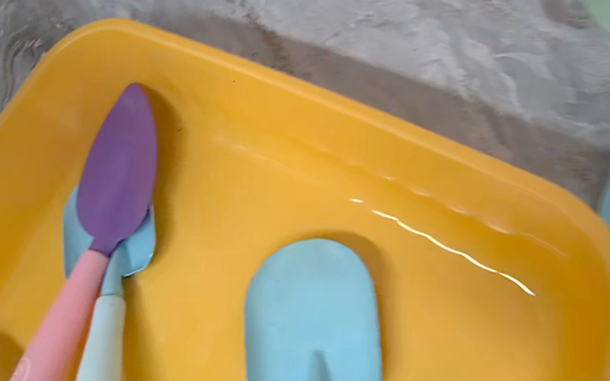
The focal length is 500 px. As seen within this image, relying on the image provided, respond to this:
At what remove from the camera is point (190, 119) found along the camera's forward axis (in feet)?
1.206

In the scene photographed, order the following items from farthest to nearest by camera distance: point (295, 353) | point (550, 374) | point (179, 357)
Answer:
point (179, 357)
point (295, 353)
point (550, 374)

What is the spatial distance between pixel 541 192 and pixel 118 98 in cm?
28.3

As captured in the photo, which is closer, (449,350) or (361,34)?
(449,350)

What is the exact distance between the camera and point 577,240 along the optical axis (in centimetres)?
19.5

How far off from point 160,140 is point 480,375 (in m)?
0.263

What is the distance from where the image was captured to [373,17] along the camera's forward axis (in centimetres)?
36.0

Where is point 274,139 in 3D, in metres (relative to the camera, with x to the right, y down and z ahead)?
(-0.018, -0.030, 0.329)

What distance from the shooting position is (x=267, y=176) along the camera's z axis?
330mm

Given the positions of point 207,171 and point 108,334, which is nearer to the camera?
point 108,334

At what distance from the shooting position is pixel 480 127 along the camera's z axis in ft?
0.969

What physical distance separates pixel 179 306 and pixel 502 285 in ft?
0.636

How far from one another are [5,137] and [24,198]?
4.1 cm

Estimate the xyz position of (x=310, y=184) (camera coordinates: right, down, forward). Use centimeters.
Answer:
(0.4, -0.3, 31.6)

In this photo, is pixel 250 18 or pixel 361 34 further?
pixel 250 18

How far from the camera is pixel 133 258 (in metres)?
0.323

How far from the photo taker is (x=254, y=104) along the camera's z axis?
0.306m

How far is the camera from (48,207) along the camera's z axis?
357 millimetres

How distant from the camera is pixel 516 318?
24.3cm

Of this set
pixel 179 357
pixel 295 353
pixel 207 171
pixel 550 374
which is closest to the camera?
pixel 550 374

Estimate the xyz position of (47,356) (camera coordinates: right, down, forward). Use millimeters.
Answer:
(-143, 88, 286)

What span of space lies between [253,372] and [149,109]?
0.182 meters

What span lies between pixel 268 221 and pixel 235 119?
0.231 feet
